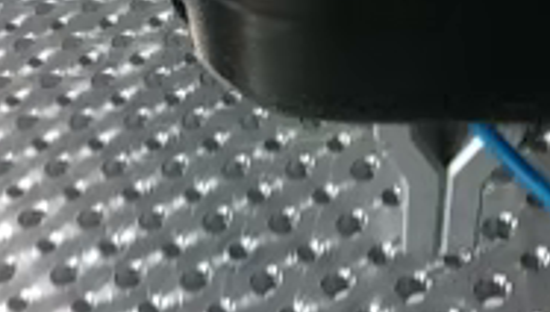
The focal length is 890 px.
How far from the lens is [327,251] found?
0.239 metres

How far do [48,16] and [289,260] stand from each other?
16.2 centimetres

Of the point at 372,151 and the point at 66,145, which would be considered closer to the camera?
the point at 372,151

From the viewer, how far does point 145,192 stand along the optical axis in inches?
10.73

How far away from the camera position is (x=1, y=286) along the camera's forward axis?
0.864 feet

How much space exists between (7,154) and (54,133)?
0.052ft

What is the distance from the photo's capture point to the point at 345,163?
0.848ft

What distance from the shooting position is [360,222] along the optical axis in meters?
0.243

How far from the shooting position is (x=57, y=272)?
0.857 ft

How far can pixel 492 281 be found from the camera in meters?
0.219

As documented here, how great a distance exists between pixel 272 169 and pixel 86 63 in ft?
0.321

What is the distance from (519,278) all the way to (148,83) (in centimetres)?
14.9

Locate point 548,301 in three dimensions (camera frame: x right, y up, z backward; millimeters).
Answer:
(66, -35, -209)

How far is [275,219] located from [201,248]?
22 mm

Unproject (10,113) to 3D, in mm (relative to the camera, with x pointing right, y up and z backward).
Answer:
(-89, 14, -317)

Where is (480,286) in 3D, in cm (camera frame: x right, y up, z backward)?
(5.2, -3.3, -21.9)

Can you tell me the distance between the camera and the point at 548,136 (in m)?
0.244

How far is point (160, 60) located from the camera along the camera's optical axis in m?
0.313

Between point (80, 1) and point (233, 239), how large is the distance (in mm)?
143
